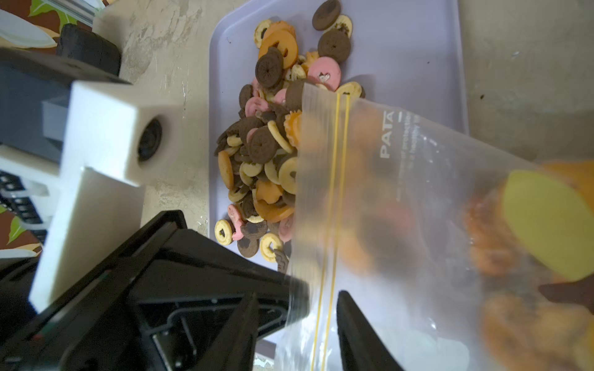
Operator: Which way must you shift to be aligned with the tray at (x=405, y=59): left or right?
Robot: right
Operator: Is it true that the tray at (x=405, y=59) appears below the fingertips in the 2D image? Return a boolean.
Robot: false
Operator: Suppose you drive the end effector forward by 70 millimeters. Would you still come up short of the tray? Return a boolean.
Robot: true
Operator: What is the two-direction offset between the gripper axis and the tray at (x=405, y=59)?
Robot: right 91 millimeters; up 98 millimeters
